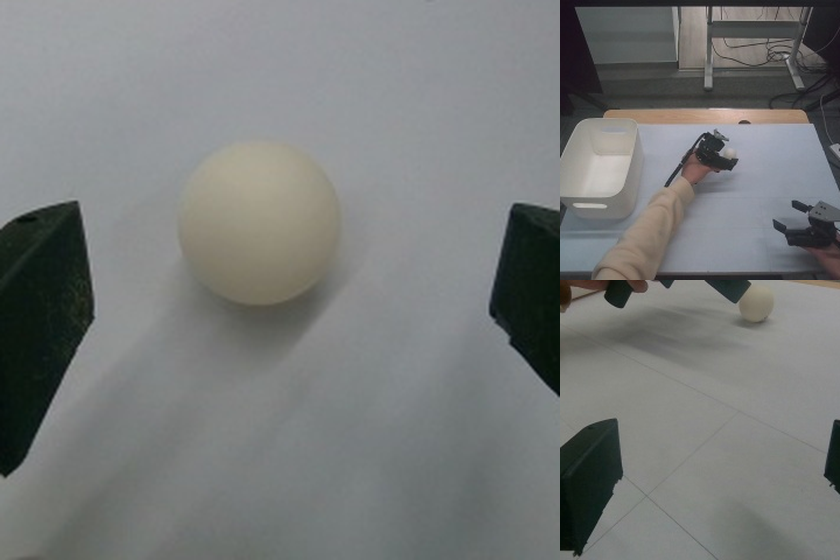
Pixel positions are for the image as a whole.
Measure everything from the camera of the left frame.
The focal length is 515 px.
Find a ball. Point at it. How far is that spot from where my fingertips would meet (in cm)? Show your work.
Where the fingertips would meet: at (281, 253), depth ≈ 10.8 cm
Ball: at (261, 239), depth ≈ 11.1 cm
Forward = object depth − fingertip depth = 11.1 − 10.8 = 0.3 cm
Right of the fingertips ≈ -0.4 cm
Down from the fingertips ≈ -0.3 cm
Total distance = √(forward² + right² + down²) = √(0.3² + (-0.4)² + (-0.3)²) = 0.6 cm
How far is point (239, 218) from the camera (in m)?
0.110
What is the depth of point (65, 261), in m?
0.092
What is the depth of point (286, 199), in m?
0.111
